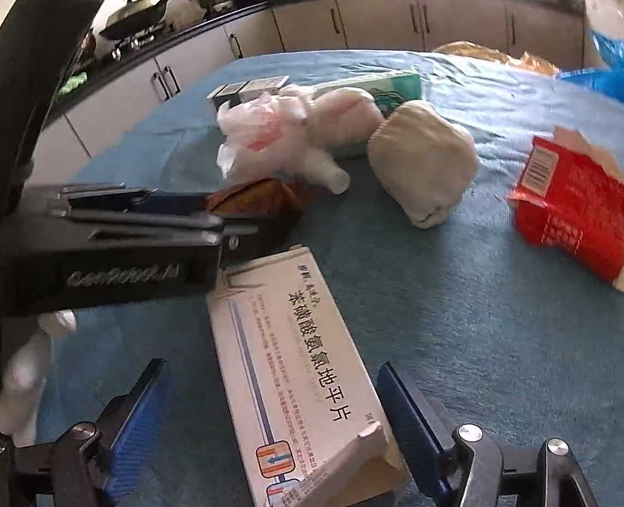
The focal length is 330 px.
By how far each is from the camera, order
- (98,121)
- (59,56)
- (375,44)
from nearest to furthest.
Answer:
1. (59,56)
2. (98,121)
3. (375,44)

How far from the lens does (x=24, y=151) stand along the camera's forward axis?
67 millimetres

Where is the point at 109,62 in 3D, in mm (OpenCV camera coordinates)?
(-707, -721, 899)

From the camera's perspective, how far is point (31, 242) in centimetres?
6.5

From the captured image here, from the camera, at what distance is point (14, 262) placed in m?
0.060

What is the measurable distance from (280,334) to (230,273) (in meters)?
0.041

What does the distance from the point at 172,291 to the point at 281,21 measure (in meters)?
1.728

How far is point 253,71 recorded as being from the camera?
446 mm

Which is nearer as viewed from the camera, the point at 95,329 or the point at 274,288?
the point at 274,288

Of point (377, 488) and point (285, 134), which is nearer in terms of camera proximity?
point (377, 488)

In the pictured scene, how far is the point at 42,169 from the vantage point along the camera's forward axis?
2.334 ft

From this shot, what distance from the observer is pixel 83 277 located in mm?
76

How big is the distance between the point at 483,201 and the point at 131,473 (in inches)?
8.16

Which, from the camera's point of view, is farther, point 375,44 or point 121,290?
point 375,44

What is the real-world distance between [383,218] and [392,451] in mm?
123

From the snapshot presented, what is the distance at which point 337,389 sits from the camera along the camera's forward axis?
10.5cm

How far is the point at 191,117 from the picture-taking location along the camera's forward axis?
0.357m

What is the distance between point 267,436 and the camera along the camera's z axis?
95mm

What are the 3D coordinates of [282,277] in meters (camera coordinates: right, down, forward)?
(-0.013, 0.010, 0.142)

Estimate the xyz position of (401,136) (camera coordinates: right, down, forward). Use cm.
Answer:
(4.5, -5.7, 15.2)

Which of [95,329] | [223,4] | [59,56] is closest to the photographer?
[59,56]

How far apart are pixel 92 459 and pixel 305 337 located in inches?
3.30

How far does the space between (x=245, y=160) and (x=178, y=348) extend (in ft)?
0.341
